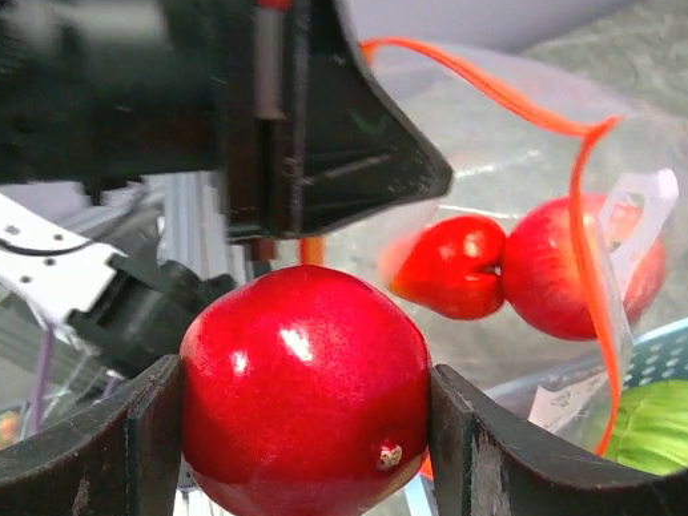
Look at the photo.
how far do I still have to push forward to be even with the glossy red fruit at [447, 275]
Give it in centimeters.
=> 12.4 centimeters
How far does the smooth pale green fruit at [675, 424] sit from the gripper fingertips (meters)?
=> 0.207 meters
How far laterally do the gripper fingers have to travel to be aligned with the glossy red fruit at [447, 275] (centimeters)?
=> 6.8 centimeters to the right
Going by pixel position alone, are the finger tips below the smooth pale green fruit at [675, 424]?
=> no
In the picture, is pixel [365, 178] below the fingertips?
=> no
